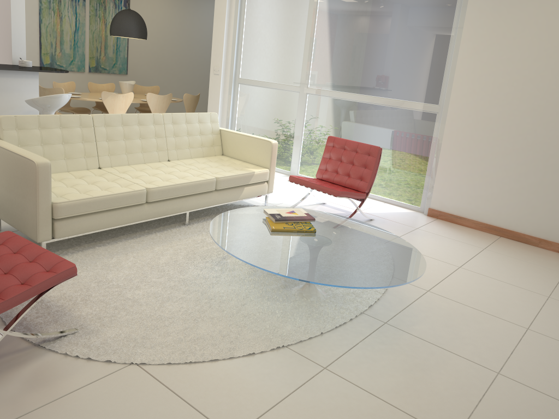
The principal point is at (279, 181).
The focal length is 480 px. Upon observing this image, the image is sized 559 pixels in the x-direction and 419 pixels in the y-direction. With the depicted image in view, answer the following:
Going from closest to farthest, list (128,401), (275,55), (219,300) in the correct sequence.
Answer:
(128,401) → (219,300) → (275,55)

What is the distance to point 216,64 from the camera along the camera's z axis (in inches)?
292

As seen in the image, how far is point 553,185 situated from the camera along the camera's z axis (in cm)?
480

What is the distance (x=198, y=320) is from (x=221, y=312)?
175mm

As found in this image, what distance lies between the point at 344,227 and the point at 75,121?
8.29 ft

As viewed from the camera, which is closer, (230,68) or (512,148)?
(512,148)

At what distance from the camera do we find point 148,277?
132 inches

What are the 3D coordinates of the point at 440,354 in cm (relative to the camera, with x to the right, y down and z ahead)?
(94, 101, 281)

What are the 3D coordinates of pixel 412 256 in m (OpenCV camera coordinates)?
(0.88, 0.50, 3.19)

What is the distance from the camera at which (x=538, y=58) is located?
475 cm

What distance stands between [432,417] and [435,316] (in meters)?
1.05

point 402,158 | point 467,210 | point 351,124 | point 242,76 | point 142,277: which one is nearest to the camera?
point 142,277

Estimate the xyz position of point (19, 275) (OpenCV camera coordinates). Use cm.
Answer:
(-133, 48, 247)

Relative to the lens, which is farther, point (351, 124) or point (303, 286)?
point (351, 124)

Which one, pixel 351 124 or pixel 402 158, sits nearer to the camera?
pixel 402 158

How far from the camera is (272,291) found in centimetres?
336

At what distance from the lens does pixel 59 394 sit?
218 centimetres

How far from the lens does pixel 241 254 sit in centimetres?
292

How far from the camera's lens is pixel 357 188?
16.7 ft

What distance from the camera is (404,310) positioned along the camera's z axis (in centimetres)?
330

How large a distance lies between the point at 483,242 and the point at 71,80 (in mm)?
7452

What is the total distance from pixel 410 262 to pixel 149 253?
197cm

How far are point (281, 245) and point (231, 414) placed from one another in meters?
1.17
